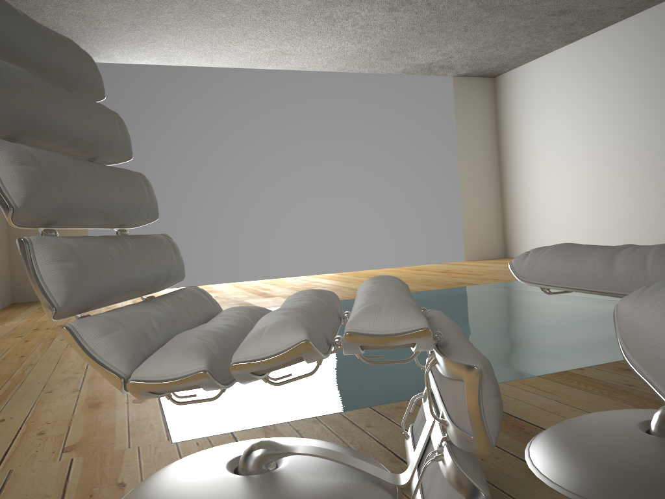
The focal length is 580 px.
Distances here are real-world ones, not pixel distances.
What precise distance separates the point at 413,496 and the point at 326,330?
29cm

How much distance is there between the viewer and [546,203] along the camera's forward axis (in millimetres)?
7037

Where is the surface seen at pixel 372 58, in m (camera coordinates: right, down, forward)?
(0.46, -1.98, 6.59)

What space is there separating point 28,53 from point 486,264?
20.2ft

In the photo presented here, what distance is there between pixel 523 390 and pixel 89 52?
5526 millimetres

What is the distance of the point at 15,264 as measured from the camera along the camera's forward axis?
18.9 feet

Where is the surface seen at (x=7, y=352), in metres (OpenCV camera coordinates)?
(-1.64, 0.61, 2.90)

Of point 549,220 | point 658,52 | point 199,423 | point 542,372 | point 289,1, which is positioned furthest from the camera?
point 549,220

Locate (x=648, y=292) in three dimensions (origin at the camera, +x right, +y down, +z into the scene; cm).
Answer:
(30, 6, 54)

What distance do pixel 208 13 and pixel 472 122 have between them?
405 cm

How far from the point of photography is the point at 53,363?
2.53 metres

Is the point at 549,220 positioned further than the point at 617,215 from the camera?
Yes

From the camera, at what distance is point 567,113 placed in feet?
21.7

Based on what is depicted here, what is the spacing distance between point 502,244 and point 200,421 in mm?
6803

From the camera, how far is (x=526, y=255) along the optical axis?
131 centimetres

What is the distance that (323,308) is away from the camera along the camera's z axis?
1.09m

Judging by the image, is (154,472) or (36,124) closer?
(36,124)

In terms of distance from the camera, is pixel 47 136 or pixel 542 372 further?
pixel 542 372

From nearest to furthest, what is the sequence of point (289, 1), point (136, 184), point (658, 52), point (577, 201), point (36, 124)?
point (36, 124)
point (136, 184)
point (289, 1)
point (658, 52)
point (577, 201)

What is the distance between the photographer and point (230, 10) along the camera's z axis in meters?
4.94

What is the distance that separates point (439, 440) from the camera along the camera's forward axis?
37.5 inches

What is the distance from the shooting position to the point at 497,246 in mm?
7794

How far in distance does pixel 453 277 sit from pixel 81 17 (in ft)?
13.1
